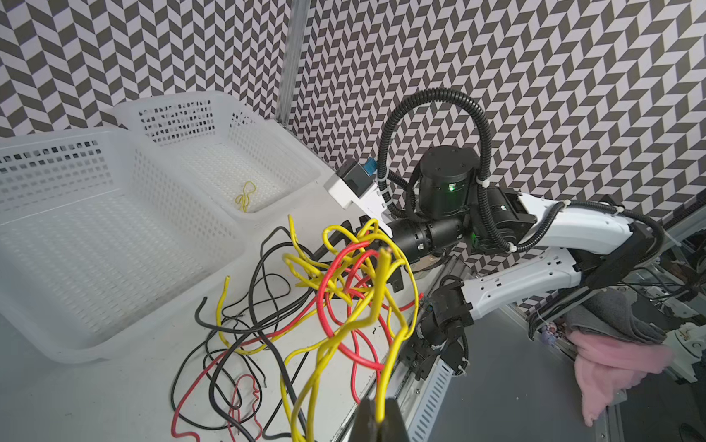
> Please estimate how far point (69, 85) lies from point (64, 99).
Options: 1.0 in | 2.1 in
1.0 in
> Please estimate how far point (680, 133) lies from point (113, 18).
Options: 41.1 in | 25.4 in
41.1 in
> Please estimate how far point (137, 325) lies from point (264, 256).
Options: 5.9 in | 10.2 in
10.2 in
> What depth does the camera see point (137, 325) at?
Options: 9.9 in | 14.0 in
14.0 in
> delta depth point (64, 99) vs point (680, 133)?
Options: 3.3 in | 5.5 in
3.3 in
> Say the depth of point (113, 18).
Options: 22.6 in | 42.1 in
22.6 in
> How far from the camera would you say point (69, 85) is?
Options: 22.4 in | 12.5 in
22.4 in
